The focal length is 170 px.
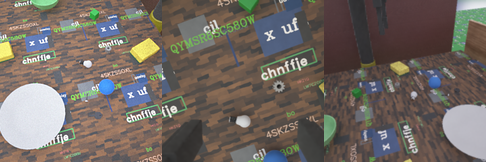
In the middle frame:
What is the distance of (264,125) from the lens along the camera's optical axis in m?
0.417

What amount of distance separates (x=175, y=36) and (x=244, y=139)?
0.949ft

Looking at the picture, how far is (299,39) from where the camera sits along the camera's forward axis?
38.8 cm

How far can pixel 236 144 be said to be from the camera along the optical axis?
426mm

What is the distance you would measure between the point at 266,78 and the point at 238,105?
9.2cm

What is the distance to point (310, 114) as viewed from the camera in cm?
41.0

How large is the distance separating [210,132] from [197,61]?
6.79 inches

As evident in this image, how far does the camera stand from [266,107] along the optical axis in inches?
16.18

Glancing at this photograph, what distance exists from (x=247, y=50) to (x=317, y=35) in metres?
0.162

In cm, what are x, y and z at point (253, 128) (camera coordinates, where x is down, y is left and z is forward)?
(11.5, -2.6, 41.9)

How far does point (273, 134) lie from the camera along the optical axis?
1.375 ft

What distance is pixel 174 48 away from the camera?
0.400m

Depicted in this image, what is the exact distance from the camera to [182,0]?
38.6 centimetres

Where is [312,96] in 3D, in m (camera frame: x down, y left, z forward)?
(0.036, -0.165, 0.404)

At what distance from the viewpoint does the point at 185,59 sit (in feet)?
1.321

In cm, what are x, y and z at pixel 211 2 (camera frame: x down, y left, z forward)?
(-17.1, 6.8, 38.4)
